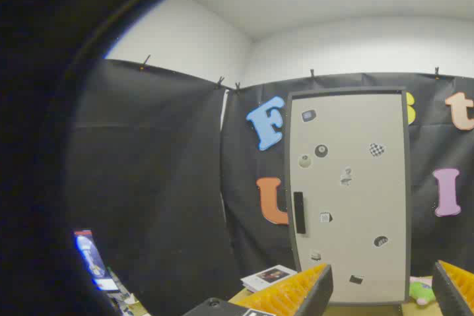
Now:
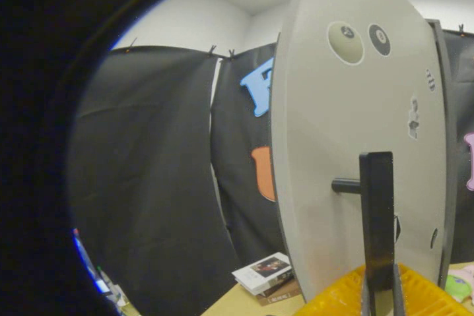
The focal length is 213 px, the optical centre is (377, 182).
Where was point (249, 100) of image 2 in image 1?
[254, 135]
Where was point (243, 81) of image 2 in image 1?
[249, 116]
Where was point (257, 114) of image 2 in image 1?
[261, 148]
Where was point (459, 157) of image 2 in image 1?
[428, 189]
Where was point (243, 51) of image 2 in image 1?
[249, 86]
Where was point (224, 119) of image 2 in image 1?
[231, 150]
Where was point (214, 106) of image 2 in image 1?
[222, 136]
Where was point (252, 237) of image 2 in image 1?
[254, 252]
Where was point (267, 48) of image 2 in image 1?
[270, 86]
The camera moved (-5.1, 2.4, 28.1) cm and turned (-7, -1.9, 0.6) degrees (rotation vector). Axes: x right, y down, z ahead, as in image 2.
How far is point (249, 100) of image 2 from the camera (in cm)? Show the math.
Same point in image 1: (254, 135)
Lens distortion: too large to triangulate
Estimated depth ≈ 87.3 cm
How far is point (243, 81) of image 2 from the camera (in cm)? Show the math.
Same point in image 1: (249, 116)
Lens distortion: too large to triangulate
Estimated depth ≈ 85.9 cm
